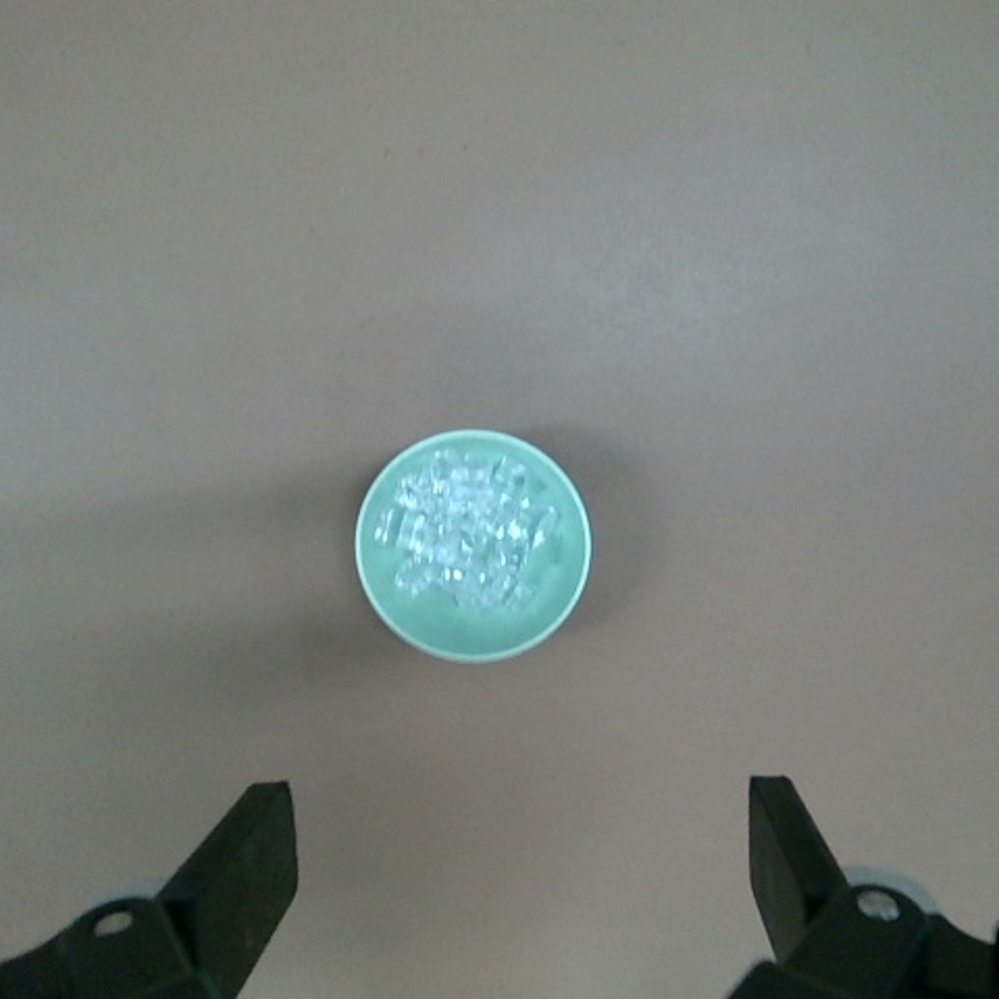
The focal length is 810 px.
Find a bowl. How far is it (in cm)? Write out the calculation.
Position in the image: (471, 546)
Edges: (354, 546), (590, 546)
Span in the image = 590 − 354 = 236 px
Physical span ≈ 13.6 cm
Depth = focal length × physical span / span in the image = 810 × 13.6 / 236 = 46.7 cm
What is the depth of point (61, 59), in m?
0.460
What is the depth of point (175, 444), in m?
0.498
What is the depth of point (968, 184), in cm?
49.2
